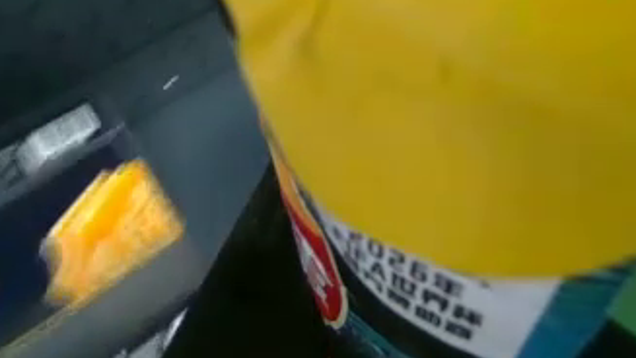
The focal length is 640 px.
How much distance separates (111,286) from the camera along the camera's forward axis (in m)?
0.392

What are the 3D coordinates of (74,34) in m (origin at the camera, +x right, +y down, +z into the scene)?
(-0.155, -0.094, 0.431)

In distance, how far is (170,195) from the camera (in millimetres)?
421

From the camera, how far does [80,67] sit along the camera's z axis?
44.9 centimetres

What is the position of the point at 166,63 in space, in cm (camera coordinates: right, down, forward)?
(-10.6, -8.3, 46.6)

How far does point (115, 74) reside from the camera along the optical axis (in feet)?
1.510

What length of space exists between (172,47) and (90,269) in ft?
0.557

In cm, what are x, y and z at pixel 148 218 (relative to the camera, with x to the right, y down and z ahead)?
(-9.6, 2.3, 38.6)

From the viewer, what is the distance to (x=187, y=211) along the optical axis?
41.6 cm

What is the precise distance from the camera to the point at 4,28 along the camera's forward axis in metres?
0.406

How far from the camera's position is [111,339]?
14.81 inches

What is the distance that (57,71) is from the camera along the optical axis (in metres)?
0.444

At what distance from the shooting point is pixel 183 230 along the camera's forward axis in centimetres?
40.9
